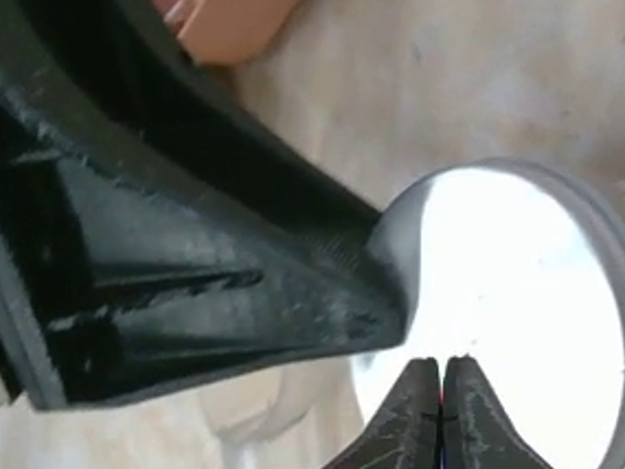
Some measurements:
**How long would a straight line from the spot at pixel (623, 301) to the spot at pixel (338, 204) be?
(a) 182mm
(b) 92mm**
b

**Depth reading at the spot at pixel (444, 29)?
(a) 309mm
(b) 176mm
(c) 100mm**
a

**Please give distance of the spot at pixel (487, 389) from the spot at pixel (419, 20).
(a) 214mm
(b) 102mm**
a

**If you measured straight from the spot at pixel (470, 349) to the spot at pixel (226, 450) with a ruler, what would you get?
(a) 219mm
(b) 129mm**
a

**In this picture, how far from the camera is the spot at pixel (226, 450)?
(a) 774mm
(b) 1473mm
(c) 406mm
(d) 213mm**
c

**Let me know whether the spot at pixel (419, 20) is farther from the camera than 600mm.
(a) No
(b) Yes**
a

